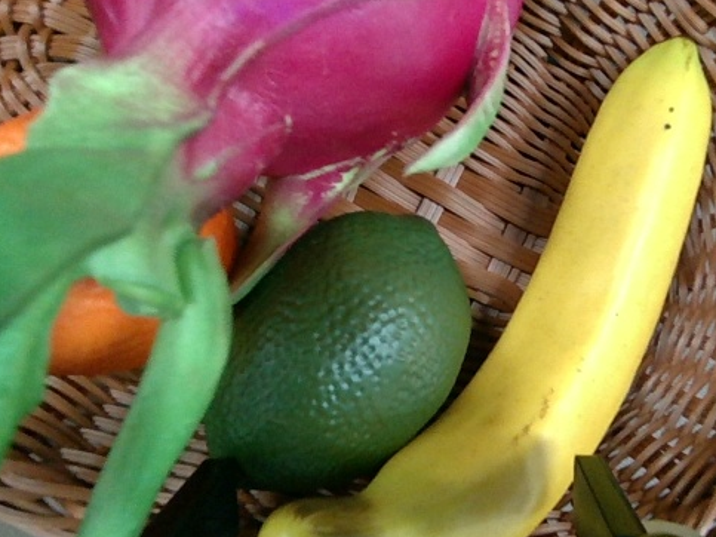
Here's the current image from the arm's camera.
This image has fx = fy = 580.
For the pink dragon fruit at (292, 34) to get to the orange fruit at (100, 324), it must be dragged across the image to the left.
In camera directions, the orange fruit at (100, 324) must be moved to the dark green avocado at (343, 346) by 5.1 cm to the right, 0.6 cm down and 1.2 cm forward.
